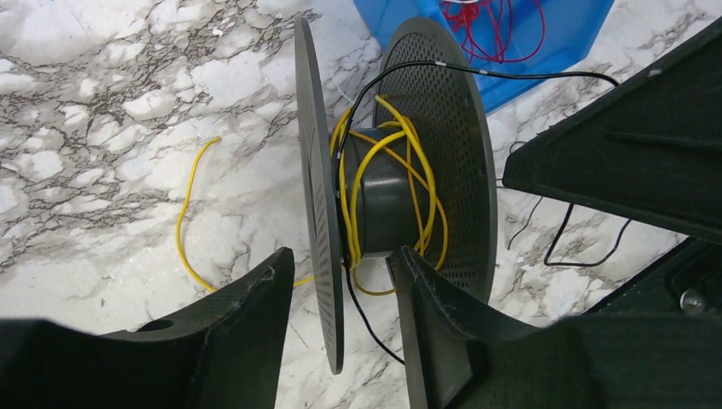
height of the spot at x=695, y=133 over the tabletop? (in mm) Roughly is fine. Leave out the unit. 246
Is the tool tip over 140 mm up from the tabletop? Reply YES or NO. YES.
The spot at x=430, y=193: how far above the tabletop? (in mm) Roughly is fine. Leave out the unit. 149
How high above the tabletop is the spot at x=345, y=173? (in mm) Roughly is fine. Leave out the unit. 138
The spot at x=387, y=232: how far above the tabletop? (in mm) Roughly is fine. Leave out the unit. 129
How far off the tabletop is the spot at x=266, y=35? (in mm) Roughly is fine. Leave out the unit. 0
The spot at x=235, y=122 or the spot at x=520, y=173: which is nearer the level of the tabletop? spot at x=235, y=122
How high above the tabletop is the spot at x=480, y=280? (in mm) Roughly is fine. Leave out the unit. 183
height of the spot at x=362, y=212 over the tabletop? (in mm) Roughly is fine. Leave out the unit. 135
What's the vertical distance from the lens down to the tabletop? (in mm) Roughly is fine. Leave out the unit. 328
